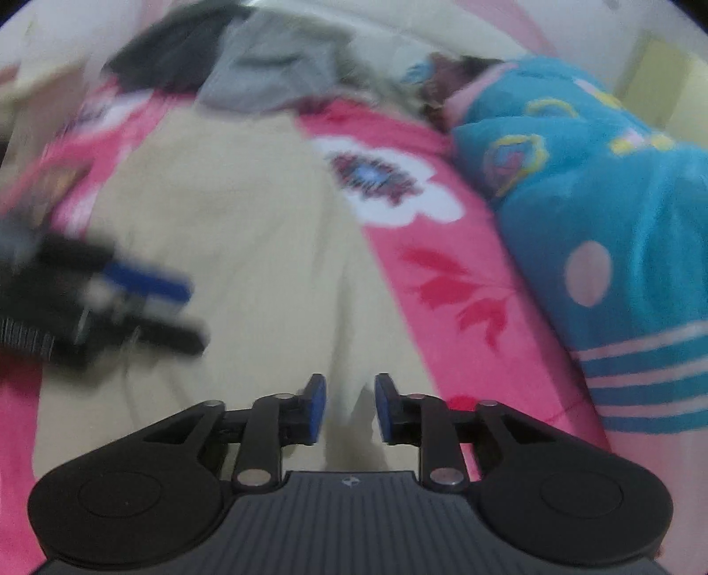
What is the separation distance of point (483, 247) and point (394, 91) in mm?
663

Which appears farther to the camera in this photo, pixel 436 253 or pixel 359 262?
pixel 436 253

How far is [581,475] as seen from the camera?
0.046m

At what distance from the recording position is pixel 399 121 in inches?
25.27

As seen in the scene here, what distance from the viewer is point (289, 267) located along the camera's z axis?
0.780 feet

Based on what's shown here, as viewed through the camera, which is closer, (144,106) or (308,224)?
(308,224)

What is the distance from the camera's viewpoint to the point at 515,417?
0.082m

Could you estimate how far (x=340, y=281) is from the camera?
24.4 cm

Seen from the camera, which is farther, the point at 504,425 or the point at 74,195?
the point at 74,195

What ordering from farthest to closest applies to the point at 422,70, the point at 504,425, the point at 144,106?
the point at 422,70
the point at 144,106
the point at 504,425

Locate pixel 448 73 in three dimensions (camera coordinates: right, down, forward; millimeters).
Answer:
(295, -683, 783)

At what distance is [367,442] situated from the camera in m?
0.156

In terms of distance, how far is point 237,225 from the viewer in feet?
0.811

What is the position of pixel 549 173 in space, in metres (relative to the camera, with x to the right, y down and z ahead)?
(0.248, -0.159, 0.333)

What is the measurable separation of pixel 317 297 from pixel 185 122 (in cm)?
29.6

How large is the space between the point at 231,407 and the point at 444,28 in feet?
4.027

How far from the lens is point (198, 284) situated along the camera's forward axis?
8.03 inches

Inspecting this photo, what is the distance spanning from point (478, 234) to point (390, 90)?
0.632 m

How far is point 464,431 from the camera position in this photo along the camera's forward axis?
89mm

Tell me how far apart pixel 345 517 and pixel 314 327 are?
0.167 m

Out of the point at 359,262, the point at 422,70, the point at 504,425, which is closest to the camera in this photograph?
the point at 504,425

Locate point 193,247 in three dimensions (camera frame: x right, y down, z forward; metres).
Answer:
(-0.114, -0.040, 0.220)

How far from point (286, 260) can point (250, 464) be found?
193 millimetres
